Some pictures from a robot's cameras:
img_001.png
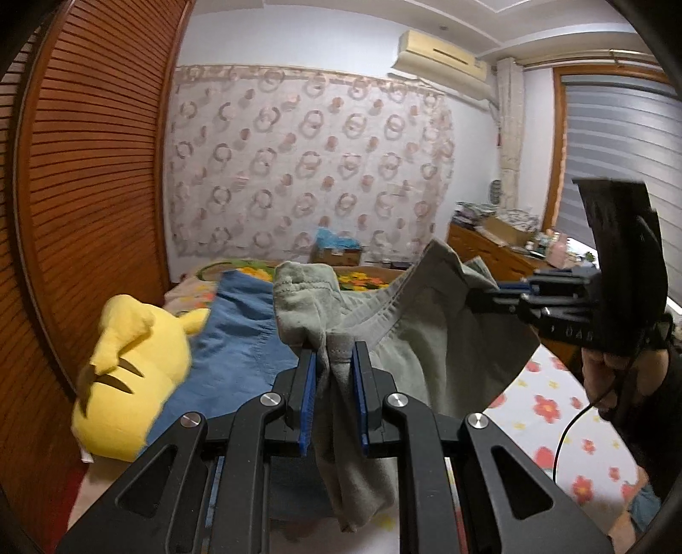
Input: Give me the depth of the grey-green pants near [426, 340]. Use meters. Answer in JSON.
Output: {"answer_m": 0.15}
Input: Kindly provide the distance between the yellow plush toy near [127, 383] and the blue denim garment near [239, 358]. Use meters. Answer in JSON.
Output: {"answer_m": 0.28}
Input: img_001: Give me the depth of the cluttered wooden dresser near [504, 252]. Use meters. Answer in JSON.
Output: {"answer_m": 1.53}
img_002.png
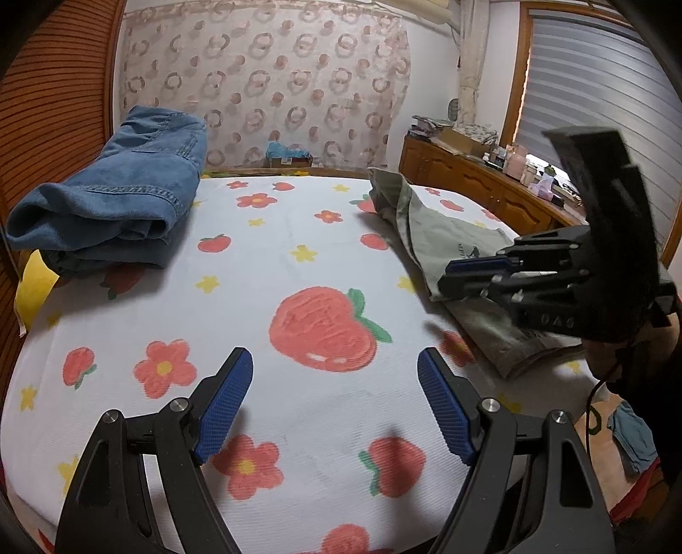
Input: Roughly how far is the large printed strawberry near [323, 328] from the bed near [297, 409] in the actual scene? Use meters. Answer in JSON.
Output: {"answer_m": 0.06}
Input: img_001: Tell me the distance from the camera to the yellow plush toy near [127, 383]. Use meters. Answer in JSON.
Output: {"answer_m": 0.32}
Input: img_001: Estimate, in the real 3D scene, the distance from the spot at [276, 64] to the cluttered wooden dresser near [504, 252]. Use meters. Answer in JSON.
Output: {"answer_m": 2.10}
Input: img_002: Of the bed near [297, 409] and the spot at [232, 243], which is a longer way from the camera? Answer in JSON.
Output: {"answer": "spot at [232, 243]"}
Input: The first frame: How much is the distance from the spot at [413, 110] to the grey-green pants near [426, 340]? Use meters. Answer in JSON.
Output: {"answer_m": 2.15}
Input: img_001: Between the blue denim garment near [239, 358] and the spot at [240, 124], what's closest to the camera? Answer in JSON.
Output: {"answer": "blue denim garment near [239, 358]"}
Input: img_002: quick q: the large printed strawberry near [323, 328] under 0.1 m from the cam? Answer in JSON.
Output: {"answer": false}
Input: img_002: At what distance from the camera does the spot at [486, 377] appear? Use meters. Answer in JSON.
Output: {"answer_m": 0.16}
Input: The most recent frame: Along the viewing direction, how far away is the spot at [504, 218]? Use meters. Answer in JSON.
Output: {"answer_m": 1.24}
